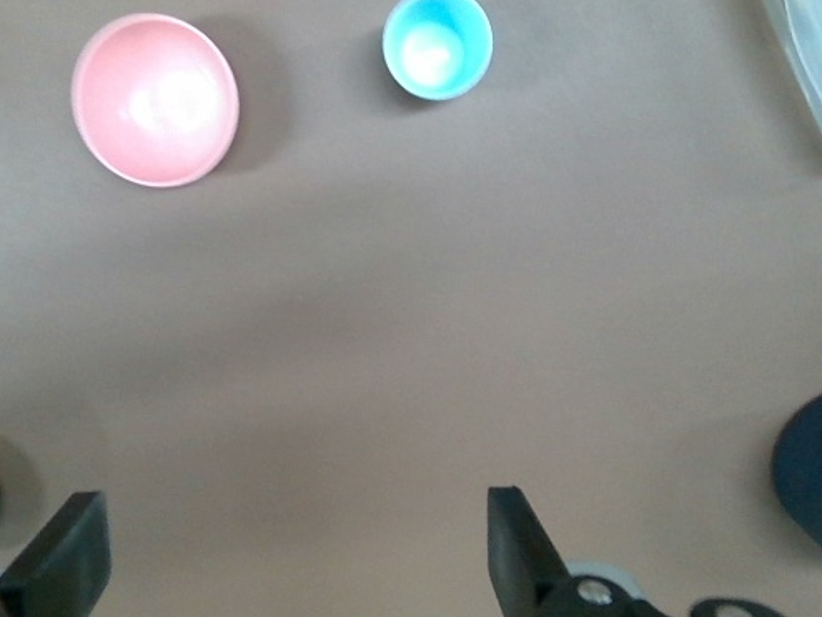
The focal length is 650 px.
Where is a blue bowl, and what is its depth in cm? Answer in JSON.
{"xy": [436, 30], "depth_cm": 51.7}
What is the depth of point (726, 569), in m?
0.606
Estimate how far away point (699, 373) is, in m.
0.569
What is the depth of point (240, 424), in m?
0.620
